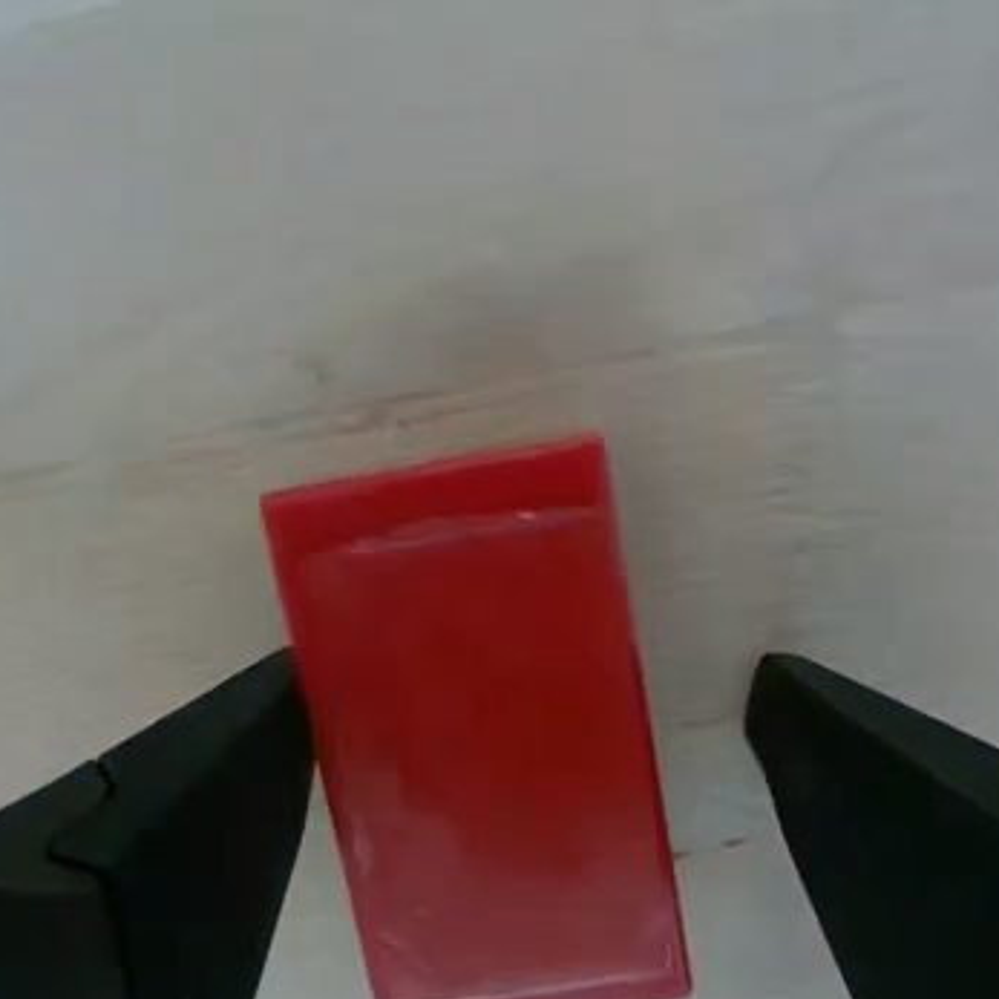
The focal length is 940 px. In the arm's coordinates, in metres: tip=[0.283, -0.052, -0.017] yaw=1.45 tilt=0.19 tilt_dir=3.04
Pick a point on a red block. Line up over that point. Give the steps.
Red block: pixel (479, 724)
Spot straight below the gripper: (537, 690)
Offset right in the image ≈ -0.008 m
Offset up in the image ≈ 0.006 m (as if seen from straight overhead; perspective puts the point's pixel below the landing spot)
Image right, in the arm's axes = (cos(yaw), sin(yaw)) = (cos(1.45), sin(1.45)) = (0.121, 0.993)
Image up, in the arm's axes = (-sin(yaw), cos(yaw)) = (-0.993, 0.121)
Move = offset right × image right + offset up × image up = -0.008 × (0.121, 0.993) + 0.006 × (-0.993, 0.121) = (-0.007, -0.007) m
New position = tip + move = (0.283, -0.052) + (-0.007, -0.007) = (0.276, -0.059) m
Distance to move = √((-0.007)² + (-0.007)²) = 0.010 m
Lined up to begin with (within 0.02 m)? 0.010 < 0.02, so yes
